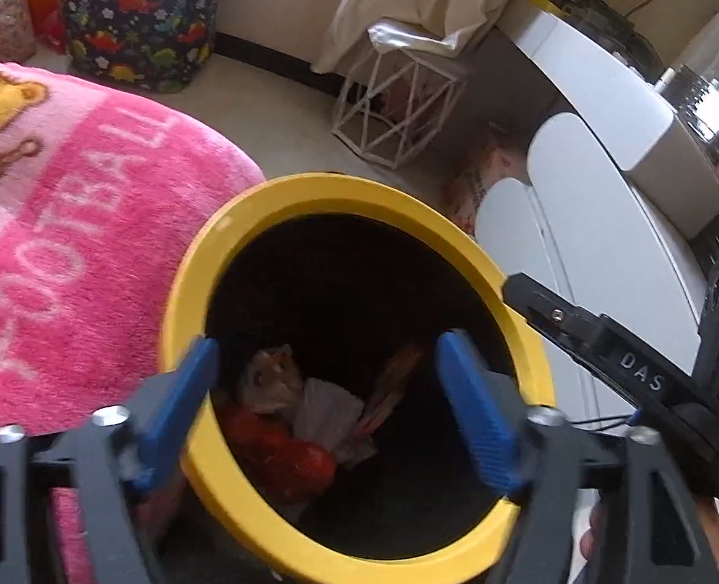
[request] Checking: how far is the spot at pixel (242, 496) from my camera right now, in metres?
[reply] The range from the camera to the spot at pixel (242, 496) is 0.127 metres.
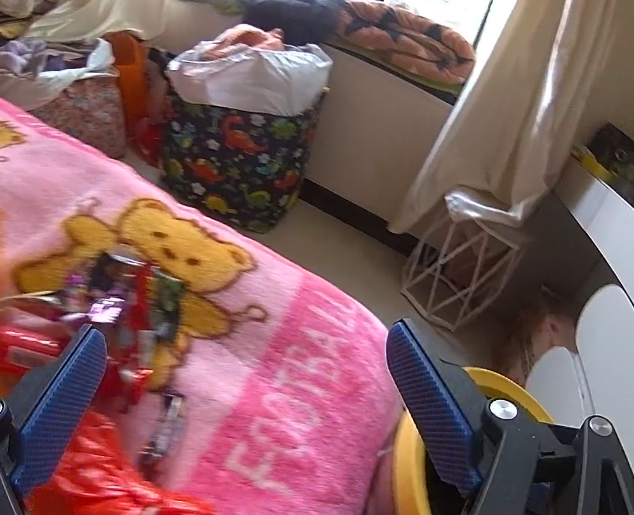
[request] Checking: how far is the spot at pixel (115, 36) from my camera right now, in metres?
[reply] The range from the camera to the spot at pixel (115, 36) is 1.191 metres.
